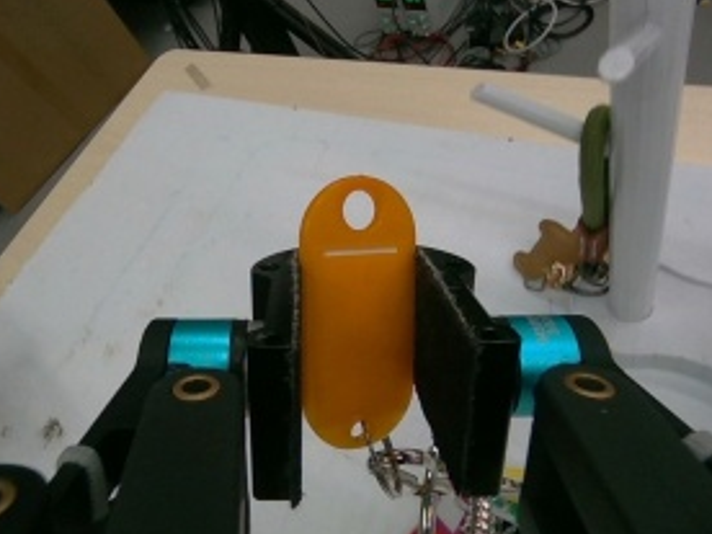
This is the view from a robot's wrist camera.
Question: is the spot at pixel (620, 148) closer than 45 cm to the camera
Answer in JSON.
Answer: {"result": true}

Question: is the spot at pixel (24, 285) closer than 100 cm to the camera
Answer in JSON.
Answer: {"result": true}

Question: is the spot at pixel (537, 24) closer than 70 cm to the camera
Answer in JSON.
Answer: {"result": false}

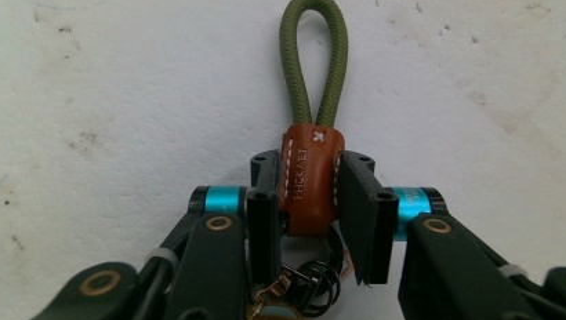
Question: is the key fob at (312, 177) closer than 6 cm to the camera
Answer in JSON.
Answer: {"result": false}

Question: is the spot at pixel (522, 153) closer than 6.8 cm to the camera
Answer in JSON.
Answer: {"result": false}

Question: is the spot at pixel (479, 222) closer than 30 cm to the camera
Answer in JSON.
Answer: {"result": true}

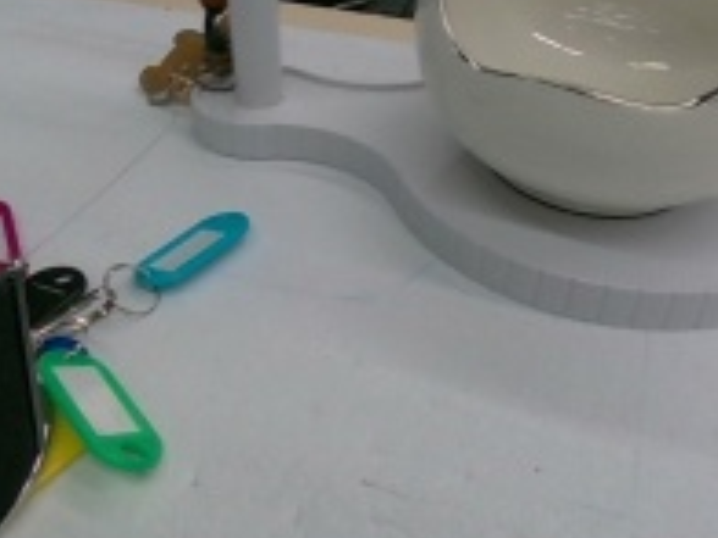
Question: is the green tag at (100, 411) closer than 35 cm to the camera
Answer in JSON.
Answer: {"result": true}

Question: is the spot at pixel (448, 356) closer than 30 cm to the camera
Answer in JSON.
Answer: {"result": true}

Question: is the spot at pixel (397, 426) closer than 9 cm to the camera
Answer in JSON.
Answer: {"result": false}

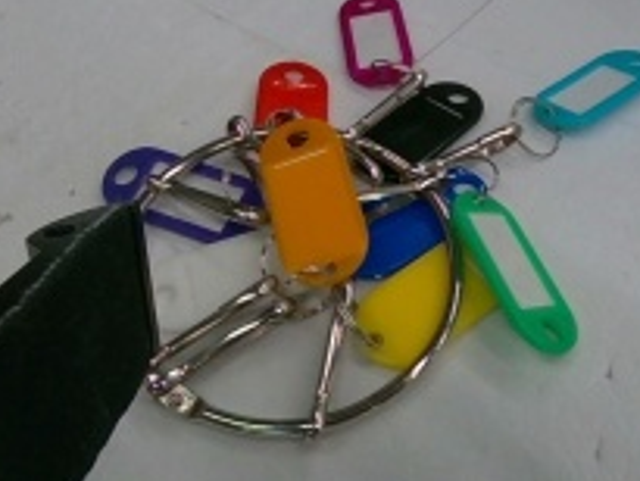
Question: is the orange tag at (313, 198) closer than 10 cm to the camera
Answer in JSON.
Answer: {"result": false}

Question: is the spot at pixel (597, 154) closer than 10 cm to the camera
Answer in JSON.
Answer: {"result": false}

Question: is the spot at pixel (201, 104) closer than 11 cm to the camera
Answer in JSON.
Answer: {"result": false}

